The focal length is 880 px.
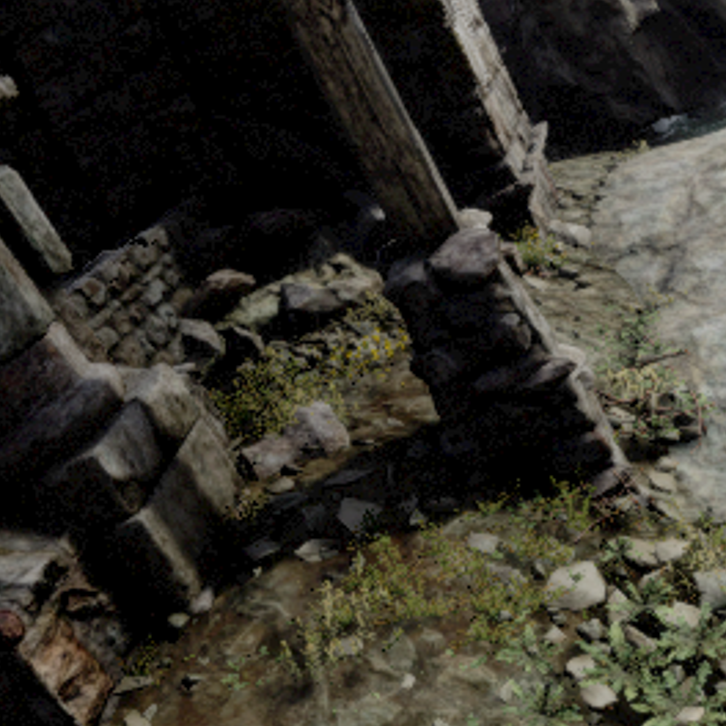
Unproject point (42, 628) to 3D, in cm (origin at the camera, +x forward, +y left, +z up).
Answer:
(337, 117, -98)

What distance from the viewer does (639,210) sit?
8215 mm

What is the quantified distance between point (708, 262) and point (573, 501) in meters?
3.27

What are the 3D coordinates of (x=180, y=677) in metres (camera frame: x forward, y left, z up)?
(3.58, 0.71, -1.25)

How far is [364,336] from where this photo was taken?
236 inches

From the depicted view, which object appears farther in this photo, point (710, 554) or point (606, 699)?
point (710, 554)

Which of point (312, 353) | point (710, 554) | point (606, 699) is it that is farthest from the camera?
point (312, 353)

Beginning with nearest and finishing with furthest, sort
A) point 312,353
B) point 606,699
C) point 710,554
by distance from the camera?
point 606,699, point 710,554, point 312,353

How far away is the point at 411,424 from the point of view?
491cm

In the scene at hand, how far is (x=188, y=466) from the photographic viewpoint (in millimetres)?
4263

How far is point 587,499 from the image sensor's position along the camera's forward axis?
151 inches

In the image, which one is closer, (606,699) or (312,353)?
(606,699)

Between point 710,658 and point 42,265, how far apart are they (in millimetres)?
3655

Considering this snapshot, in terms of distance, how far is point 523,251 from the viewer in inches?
298

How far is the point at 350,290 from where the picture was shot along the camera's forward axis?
6.60 metres

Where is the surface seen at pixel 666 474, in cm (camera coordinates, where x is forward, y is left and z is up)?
(438, -156, -57)

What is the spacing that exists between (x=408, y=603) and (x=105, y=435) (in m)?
1.44

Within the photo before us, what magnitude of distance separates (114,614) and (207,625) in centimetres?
38

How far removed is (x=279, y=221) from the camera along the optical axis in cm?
742

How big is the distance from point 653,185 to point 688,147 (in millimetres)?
1083

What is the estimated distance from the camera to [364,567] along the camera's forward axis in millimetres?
3868

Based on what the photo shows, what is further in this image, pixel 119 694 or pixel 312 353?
pixel 312 353

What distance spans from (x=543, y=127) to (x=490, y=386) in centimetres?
595
